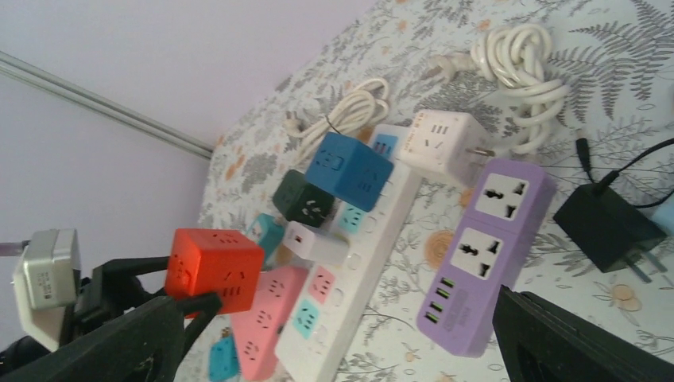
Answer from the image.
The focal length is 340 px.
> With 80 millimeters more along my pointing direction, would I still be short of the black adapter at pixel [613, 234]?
yes
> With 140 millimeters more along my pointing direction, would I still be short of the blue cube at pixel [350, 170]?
yes
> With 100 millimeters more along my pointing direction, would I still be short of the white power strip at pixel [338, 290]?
yes
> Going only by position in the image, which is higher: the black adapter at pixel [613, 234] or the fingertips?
The black adapter at pixel [613, 234] is higher in the image.
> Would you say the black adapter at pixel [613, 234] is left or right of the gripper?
Looks like right.
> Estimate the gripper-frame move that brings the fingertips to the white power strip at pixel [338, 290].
Go 8 millimeters left, 176 millimeters down and 213 millimeters forward.
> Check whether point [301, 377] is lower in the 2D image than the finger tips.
Yes.
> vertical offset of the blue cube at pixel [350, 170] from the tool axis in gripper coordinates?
The gripper's vertical error to the blue cube at pixel [350, 170], expressed in its own frame, is 50 millimeters down.
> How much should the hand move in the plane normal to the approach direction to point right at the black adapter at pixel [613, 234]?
The sideways and vertical offset from the gripper's axis to the black adapter at pixel [613, 234] is 165 millimeters right and 40 millimeters down.
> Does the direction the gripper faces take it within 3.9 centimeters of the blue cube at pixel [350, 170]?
no
